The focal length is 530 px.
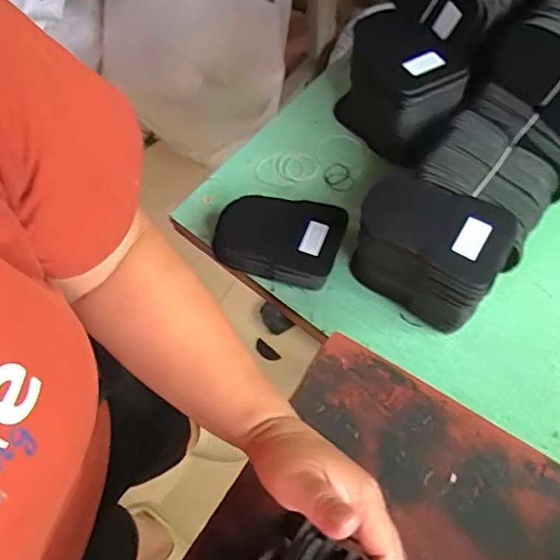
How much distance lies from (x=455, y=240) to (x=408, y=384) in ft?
0.453

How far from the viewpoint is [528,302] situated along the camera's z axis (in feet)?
1.914

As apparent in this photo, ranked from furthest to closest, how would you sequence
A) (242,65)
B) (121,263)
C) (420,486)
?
1. (242,65)
2. (420,486)
3. (121,263)

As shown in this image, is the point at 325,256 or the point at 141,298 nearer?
the point at 141,298

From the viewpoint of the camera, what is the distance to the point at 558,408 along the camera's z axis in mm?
531

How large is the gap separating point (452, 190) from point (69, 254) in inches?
14.91

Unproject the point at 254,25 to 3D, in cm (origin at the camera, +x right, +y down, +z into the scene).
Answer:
(-6.3, -62.5, 130.7)

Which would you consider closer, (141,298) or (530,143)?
(141,298)

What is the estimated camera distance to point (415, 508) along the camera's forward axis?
425mm

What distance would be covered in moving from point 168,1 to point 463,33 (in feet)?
3.051

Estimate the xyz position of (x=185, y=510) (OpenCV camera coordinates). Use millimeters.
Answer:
(-208, 505, 1174)

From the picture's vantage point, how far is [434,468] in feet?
1.433

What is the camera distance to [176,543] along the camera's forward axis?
3.728 feet

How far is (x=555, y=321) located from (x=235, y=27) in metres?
1.037

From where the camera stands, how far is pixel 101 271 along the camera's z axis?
385mm

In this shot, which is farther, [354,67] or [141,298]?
[354,67]

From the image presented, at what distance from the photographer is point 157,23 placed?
1.307 metres

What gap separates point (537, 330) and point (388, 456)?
24.4 centimetres

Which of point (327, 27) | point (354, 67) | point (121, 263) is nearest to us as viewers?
point (121, 263)

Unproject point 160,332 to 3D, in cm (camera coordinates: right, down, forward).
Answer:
(-8.7, 3.9, 38.9)

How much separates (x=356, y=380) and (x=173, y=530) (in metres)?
0.866

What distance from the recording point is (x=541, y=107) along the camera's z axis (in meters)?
0.573

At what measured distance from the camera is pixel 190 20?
128.6 centimetres
